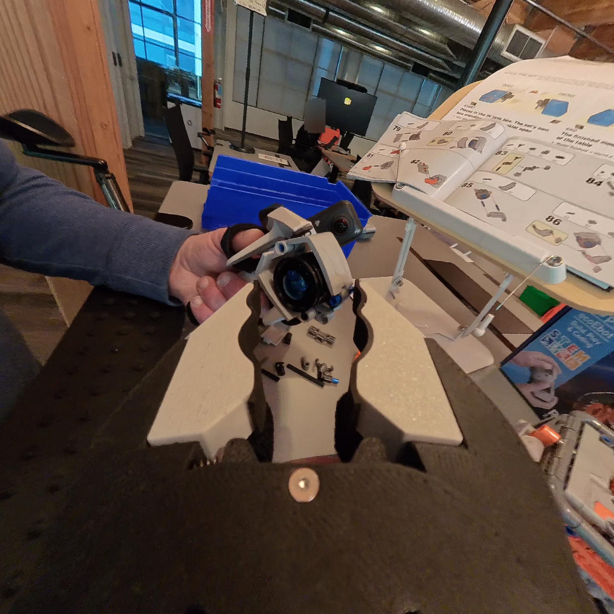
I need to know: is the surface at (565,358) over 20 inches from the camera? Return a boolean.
False
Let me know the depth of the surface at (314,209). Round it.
The distance between the lens and the surface at (314,209) is 17 inches.
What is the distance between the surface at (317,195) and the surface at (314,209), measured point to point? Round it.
From the surface at (317,195) to the surface at (314,209) it is 8 inches.
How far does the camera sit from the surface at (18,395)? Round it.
Seen from the camera, the surface at (18,395) lies at a depth of 7 inches.
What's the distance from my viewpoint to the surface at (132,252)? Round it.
Measured from the camera, the surface at (132,252) is 10 inches away.
